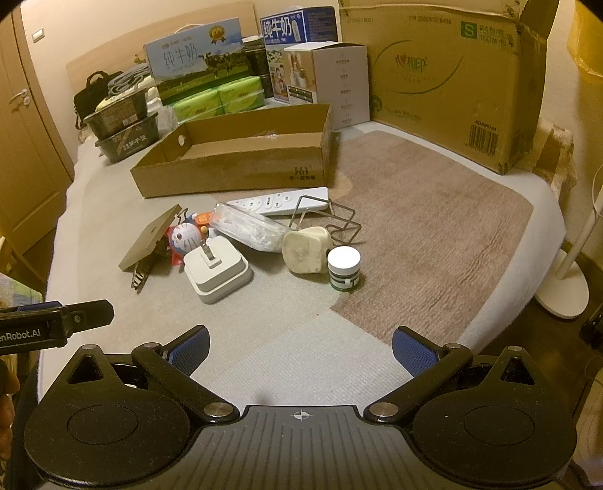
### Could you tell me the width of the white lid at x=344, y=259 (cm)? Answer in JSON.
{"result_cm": 3.1}

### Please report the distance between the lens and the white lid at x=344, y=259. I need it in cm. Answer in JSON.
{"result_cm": 26.3}

